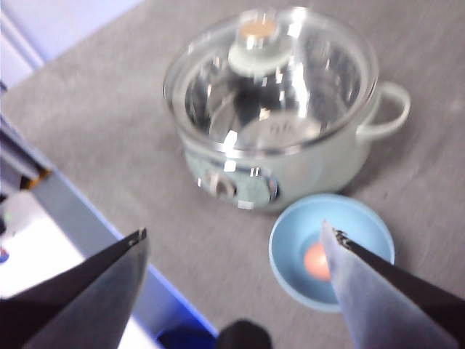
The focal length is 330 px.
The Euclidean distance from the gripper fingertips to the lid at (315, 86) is 35.5cm.
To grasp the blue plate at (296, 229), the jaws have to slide right.
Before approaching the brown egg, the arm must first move 8.2cm right and 14.1cm down.
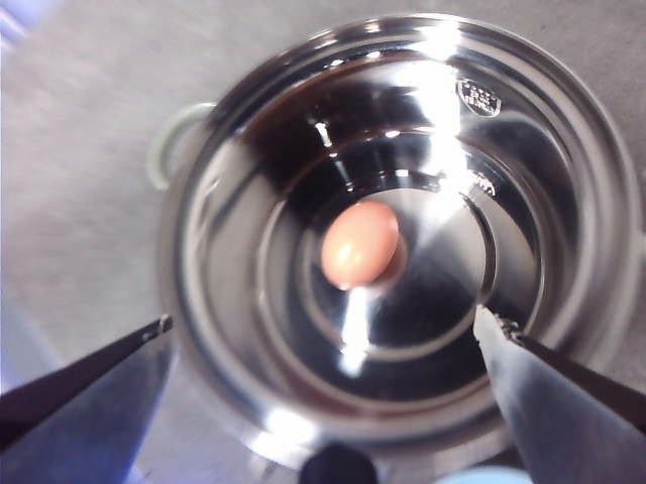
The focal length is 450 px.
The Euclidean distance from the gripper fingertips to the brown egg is 14.0cm.
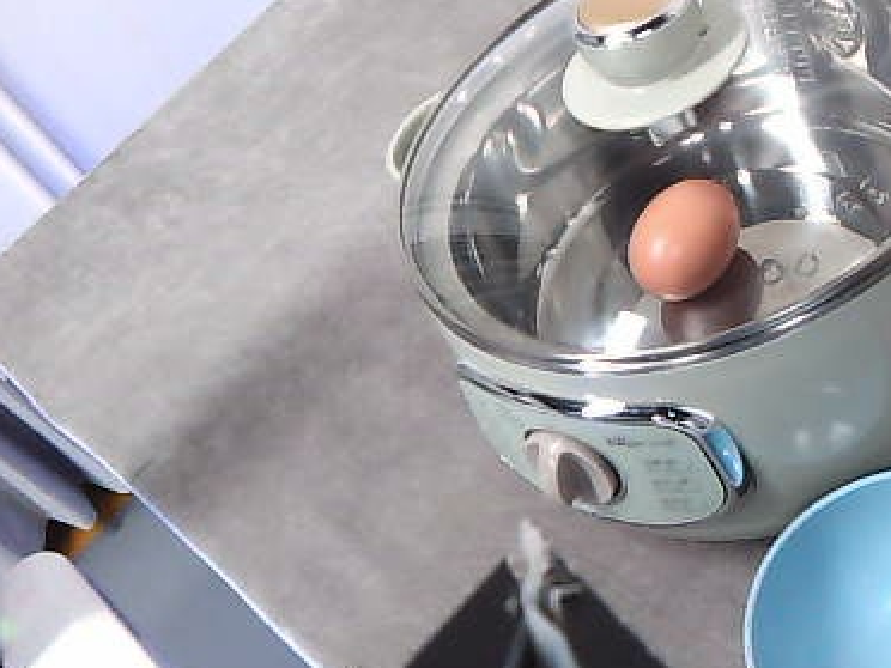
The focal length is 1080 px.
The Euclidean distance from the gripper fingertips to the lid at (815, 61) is 37.6cm.
